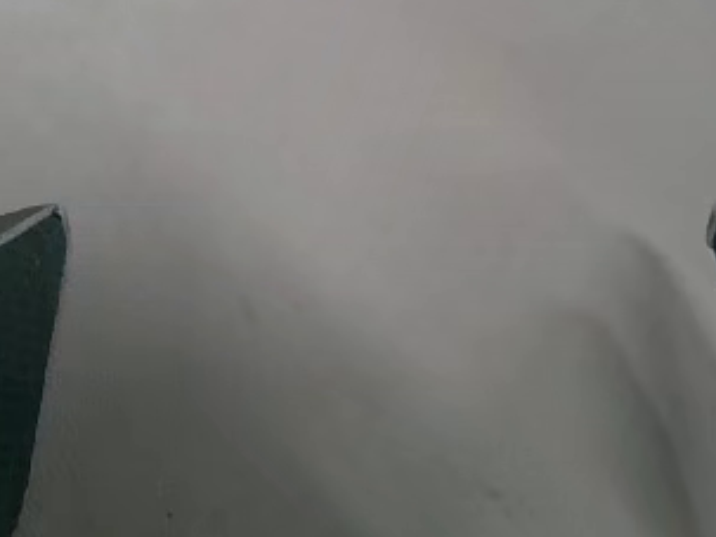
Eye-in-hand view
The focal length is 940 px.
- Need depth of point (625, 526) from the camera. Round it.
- 10cm
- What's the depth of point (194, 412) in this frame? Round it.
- 10cm
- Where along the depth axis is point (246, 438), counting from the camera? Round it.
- 10cm
